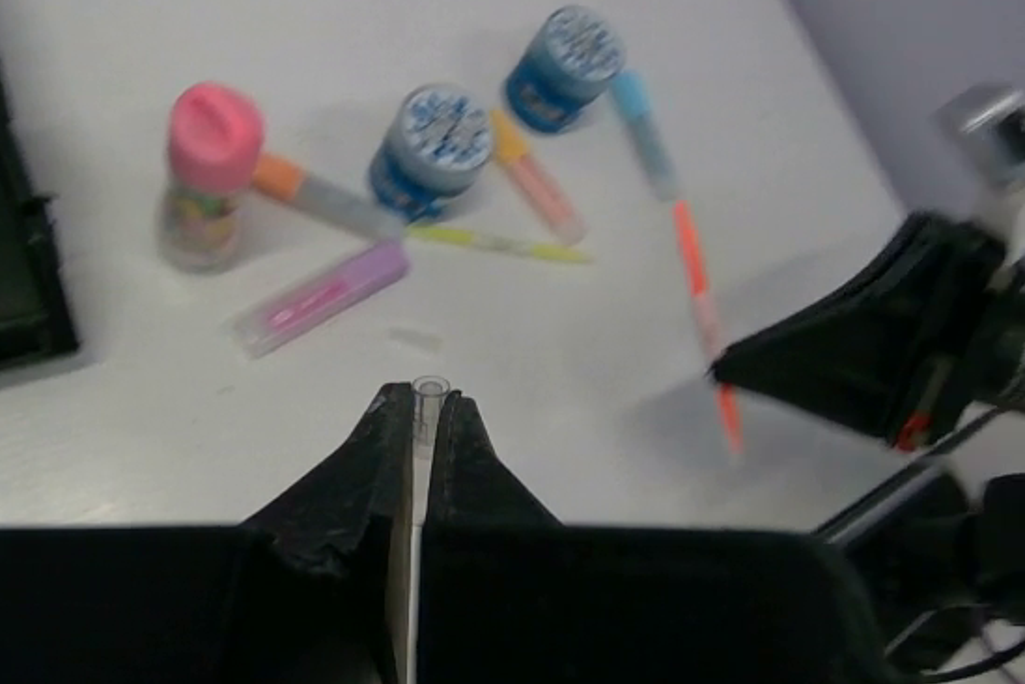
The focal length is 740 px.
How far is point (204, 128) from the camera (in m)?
0.324
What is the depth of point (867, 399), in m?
0.339
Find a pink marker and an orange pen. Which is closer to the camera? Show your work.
Pink marker: pixel (323, 296), depth ≈ 43.9 cm
Orange pen: pixel (510, 150), depth ≈ 53.4 cm
Depths: 43.9 < 53.4
Closer: pink marker
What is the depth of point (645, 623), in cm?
3.2
